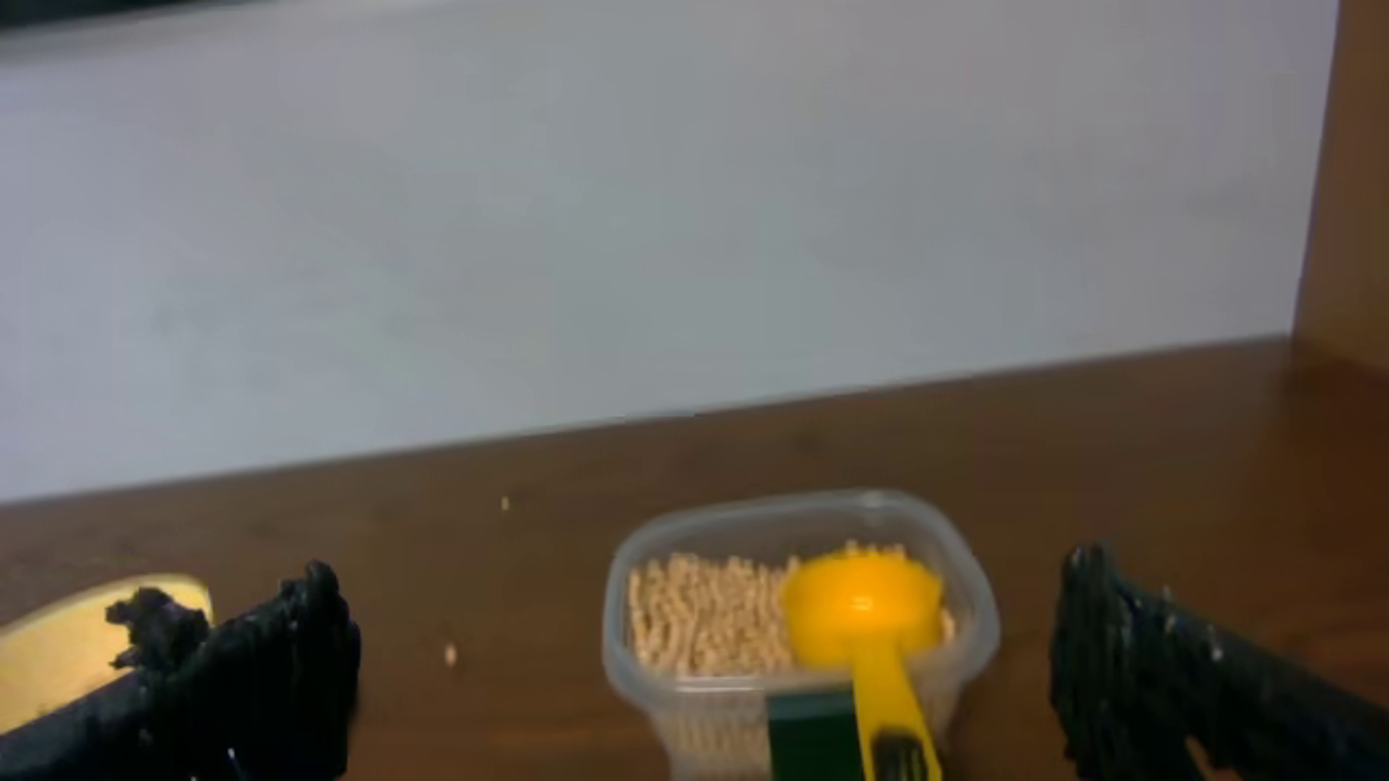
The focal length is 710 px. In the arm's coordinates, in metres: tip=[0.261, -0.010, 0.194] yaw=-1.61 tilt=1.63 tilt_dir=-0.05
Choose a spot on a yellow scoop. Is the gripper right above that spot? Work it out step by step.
Yellow scoop: at (860, 597)
Going straight down, the gripper lands: below the picture
Offset right in the picture ≈ 0.054 m
Offset up in the picture ≈ 0.178 m
Picture right, in the arm's axes = (cos(yaw), sin(yaw)) = (cos(-1.61), sin(-1.61)) = (-0.039, -0.999)
Picture up, in the arm's axes = (-sin(yaw), cos(yaw)) = (0.999, -0.039)
Move = offset right × picture right + offset up × picture up = 0.054 × (-0.039, -0.999) + 0.178 × (0.999, -0.039) = (0.176, -0.061) m
Target = tip + move = (0.261, -0.010) + (0.176, -0.061) = (0.437, -0.071) m
Length of the move = √(0.176² + (-0.061)²) = 0.186 m
Lined up (within 0.02 m)? 0.186 ≥ 0.02, so no
